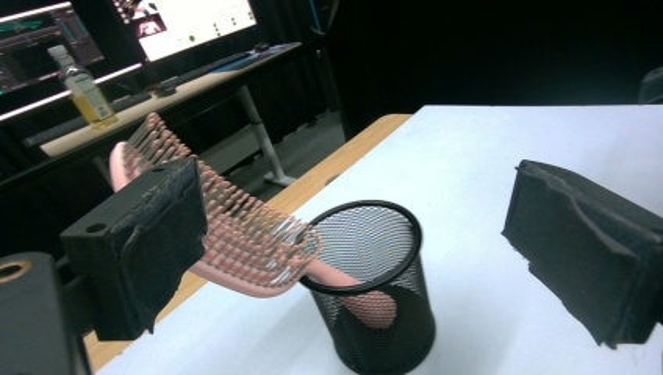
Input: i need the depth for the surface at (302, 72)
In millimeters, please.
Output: ~2374 millimeters
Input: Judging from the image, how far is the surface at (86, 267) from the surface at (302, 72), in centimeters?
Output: ~246 centimeters
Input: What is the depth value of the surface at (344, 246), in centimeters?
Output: ~27 centimeters
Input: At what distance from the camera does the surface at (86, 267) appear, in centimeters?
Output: ~6 centimeters
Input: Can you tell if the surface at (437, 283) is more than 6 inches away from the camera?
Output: yes
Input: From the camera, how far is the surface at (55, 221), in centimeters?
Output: ~133 centimeters
